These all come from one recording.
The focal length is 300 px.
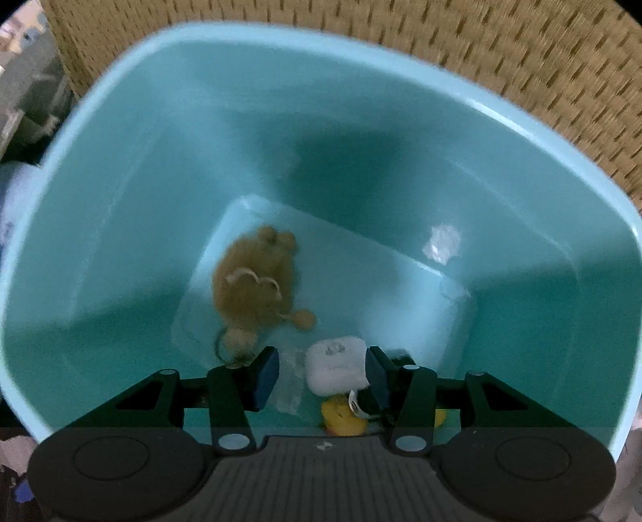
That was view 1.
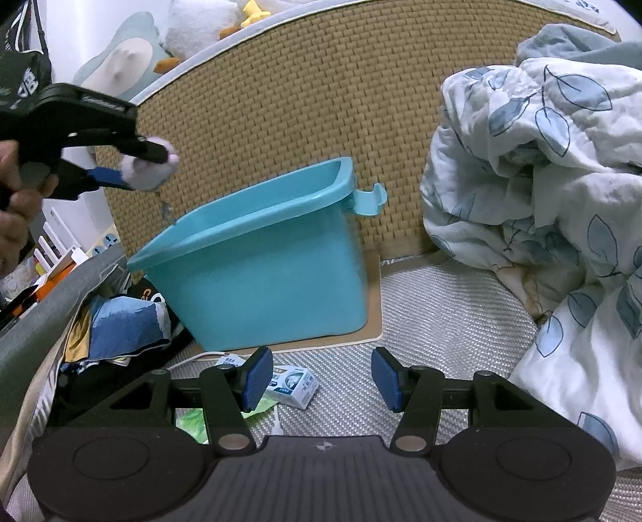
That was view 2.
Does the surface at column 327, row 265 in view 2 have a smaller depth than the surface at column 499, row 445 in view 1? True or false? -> false
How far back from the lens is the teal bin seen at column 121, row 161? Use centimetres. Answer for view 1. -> 10.7 cm
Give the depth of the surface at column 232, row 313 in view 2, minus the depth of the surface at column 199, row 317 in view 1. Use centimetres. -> 9.6 cm
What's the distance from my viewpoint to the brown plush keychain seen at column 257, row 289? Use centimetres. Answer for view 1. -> 20.7 cm
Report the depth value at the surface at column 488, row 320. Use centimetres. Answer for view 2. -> 25.2 cm
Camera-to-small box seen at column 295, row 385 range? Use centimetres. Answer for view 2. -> 23.0 cm
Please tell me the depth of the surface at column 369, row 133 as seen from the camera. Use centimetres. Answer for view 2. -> 39.4 cm
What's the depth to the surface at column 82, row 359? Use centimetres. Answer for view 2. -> 32.6 cm
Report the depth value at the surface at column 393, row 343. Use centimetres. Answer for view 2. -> 27.8 cm
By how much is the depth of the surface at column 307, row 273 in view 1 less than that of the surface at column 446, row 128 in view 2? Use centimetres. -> 4.9 cm
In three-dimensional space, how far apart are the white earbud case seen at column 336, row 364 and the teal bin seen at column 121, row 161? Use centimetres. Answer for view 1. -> 17.2 cm
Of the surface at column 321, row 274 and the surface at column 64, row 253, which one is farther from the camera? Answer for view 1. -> the surface at column 321, row 274
